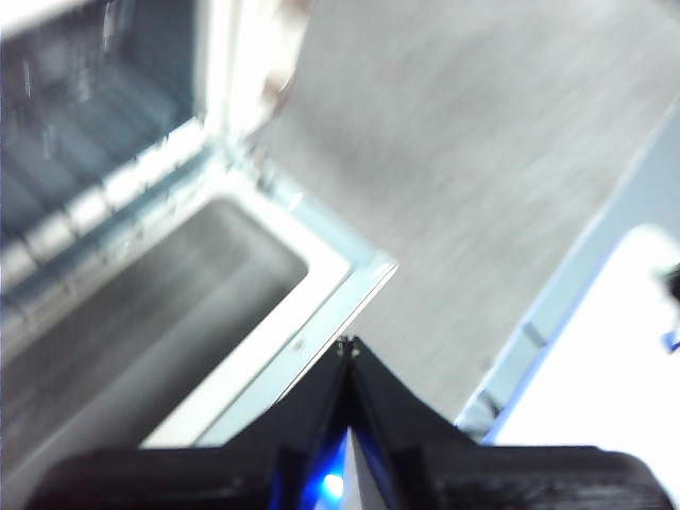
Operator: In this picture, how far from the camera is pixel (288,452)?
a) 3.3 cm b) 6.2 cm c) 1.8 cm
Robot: b
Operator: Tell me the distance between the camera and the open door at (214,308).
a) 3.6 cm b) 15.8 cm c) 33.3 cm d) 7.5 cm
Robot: c
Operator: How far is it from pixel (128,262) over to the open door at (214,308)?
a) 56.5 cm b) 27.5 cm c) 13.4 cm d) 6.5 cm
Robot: d
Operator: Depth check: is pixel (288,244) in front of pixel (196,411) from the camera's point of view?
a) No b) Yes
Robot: a
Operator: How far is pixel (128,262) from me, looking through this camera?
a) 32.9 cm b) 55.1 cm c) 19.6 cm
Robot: a
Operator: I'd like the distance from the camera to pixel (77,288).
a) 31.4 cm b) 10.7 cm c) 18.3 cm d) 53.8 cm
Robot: a
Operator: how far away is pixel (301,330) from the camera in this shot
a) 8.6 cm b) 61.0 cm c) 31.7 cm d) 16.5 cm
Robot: c
